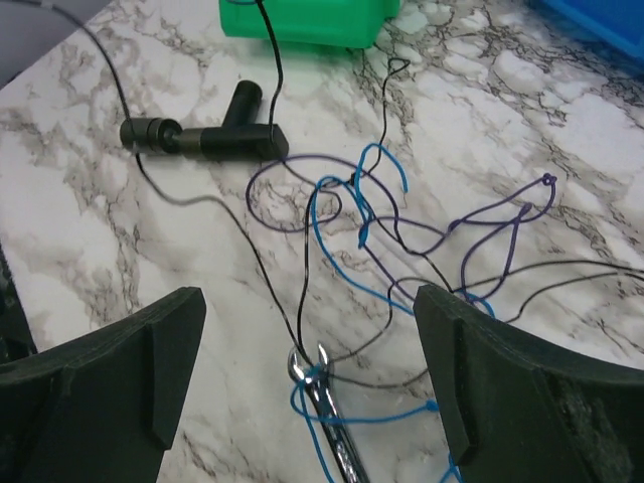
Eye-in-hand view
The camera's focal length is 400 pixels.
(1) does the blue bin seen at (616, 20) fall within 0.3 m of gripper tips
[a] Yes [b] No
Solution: [a] Yes
